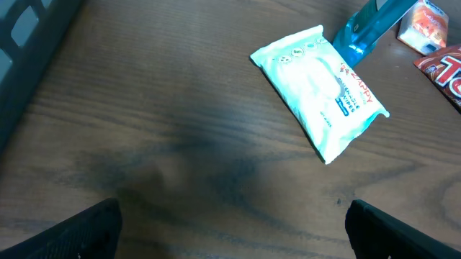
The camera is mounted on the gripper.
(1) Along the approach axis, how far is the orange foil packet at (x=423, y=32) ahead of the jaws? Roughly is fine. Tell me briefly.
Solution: Roughly 25 cm ahead of the tips.
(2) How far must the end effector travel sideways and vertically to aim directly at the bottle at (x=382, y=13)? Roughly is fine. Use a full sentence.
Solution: Move the gripper 14 cm to the right and 8 cm up.
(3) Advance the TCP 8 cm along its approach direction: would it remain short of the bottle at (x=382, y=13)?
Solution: Yes.
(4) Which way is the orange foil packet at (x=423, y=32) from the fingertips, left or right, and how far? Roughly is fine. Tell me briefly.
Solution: Best guess: 24 cm to the right.
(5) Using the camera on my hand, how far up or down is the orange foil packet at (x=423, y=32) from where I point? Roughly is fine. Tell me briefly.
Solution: You need 5 cm up.
